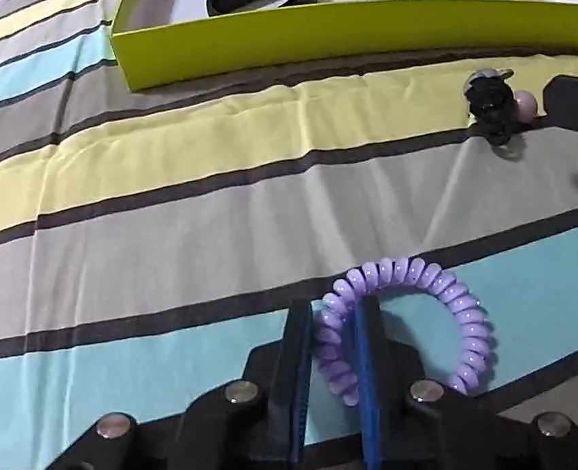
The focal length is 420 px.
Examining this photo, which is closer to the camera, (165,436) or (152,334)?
(165,436)

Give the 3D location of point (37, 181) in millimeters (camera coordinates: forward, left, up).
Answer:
(171, 119, 23)

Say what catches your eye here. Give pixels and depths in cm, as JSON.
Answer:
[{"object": "striped cloth", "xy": [133, 210], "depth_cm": 15.7}]

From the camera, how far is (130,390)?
4.82 inches

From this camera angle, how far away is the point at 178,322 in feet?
0.438

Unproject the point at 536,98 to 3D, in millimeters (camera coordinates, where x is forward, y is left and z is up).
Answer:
(172, -122, 66)

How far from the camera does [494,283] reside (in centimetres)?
13.0

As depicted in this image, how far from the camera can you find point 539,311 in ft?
0.402

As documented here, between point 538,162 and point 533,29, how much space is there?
0.296 feet

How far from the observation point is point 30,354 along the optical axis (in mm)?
129

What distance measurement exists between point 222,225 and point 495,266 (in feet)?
0.323

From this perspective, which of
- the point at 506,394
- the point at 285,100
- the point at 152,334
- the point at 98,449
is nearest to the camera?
the point at 98,449

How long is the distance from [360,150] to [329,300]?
0.216 ft

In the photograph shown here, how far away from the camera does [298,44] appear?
0.599ft

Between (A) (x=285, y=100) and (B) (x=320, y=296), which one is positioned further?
(A) (x=285, y=100)

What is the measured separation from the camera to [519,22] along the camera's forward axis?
0.176 metres

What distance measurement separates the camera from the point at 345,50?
0.189 metres

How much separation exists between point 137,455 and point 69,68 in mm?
229
